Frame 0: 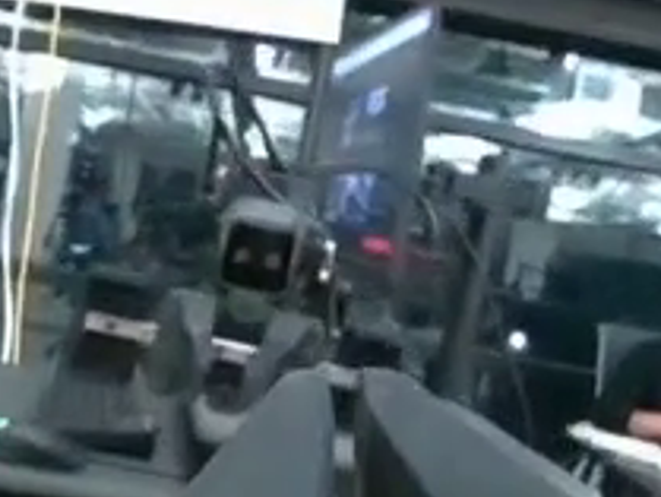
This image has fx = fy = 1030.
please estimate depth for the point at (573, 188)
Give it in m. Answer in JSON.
{"estimate_m": 3.79}

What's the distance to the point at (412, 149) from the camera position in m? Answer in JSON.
{"estimate_m": 1.25}

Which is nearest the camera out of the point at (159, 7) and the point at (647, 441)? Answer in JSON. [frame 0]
{"estimate": "point at (647, 441)"}

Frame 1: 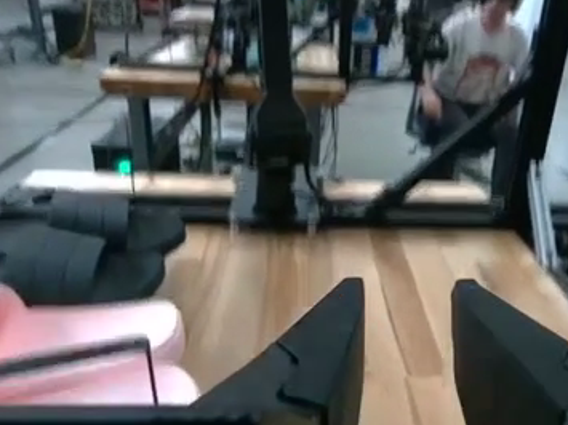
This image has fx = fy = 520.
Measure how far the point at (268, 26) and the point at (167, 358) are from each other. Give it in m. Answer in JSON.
{"estimate_m": 0.41}

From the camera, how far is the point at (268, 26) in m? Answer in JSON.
{"estimate_m": 0.64}

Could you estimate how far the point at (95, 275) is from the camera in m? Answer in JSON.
{"estimate_m": 0.50}

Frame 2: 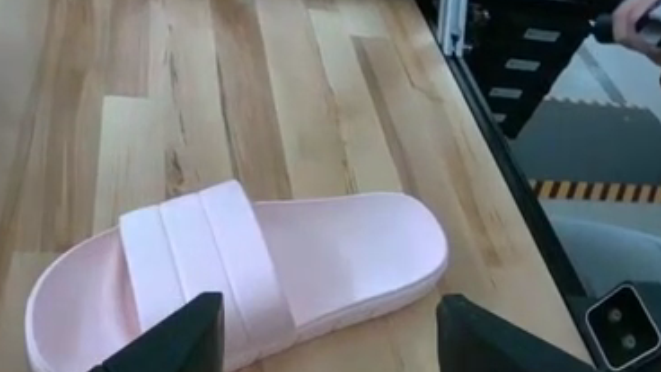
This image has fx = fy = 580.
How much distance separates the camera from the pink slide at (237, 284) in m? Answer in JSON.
{"estimate_m": 0.28}

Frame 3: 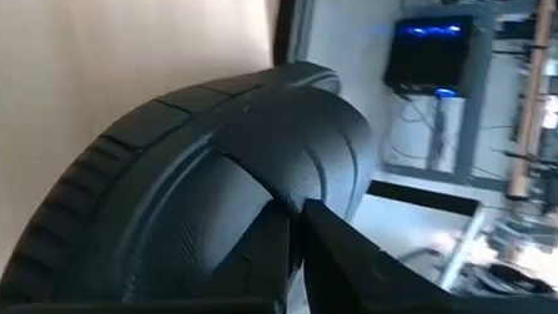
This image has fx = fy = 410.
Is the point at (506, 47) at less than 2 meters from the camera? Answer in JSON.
{"estimate": false}

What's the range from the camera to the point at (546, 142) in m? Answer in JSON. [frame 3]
{"estimate_m": 2.64}

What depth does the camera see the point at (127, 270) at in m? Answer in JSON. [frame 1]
{"estimate_m": 0.52}

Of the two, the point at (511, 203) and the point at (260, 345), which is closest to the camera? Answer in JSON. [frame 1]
{"estimate": "point at (260, 345)"}

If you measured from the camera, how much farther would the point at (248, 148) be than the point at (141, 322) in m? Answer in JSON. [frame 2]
{"estimate_m": 0.16}

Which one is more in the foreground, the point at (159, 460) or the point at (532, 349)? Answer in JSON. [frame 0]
{"estimate": "point at (159, 460)"}

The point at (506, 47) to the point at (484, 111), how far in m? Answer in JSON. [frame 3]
{"estimate_m": 0.48}

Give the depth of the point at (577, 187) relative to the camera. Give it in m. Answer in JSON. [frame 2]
{"estimate_m": 1.96}

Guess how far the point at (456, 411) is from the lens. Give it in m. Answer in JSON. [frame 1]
{"estimate_m": 0.44}

